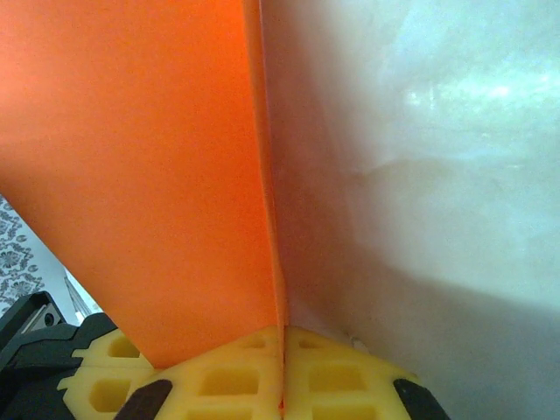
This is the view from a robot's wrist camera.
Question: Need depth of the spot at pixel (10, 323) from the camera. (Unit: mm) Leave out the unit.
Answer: 127

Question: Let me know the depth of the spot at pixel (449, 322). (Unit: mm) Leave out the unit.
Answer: 65

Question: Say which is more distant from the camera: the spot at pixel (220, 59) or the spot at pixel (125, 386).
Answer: spot at pixel (125, 386)

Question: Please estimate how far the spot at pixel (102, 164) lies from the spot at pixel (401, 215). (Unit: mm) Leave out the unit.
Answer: 60

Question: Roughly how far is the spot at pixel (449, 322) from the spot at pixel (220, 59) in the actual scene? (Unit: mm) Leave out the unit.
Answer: 65

